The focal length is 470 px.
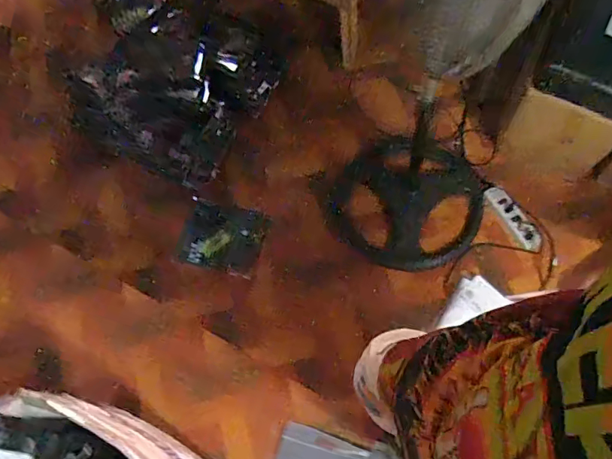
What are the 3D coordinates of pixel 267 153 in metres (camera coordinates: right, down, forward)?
(-0.132, -0.267, 1.726)

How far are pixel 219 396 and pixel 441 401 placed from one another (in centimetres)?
87.6

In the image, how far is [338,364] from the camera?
4.499 ft

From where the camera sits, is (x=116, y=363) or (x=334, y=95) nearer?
(x=116, y=363)

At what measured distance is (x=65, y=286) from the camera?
4.921 feet

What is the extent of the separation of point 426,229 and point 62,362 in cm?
121.7

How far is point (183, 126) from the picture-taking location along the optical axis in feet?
5.385

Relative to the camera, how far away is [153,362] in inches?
56.23

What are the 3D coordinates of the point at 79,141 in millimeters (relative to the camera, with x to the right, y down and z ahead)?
(-771, -294, 1737)

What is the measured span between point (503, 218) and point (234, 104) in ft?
3.293

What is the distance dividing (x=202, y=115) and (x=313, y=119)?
387 millimetres

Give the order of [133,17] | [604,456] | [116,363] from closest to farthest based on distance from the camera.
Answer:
[604,456], [116,363], [133,17]

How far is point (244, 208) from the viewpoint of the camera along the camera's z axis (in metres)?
1.591

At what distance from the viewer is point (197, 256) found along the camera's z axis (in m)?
1.551

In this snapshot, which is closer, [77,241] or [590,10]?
[590,10]

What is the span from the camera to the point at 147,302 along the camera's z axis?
148.0 cm

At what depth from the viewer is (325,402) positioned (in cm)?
132.7

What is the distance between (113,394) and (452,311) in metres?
1.037

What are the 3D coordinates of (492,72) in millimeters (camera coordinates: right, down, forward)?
(528, -441, 1331)

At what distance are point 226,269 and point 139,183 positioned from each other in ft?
1.366

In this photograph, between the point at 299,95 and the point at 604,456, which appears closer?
the point at 604,456

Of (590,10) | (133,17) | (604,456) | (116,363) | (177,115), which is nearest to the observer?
(604,456)

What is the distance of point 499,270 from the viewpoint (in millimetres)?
1464
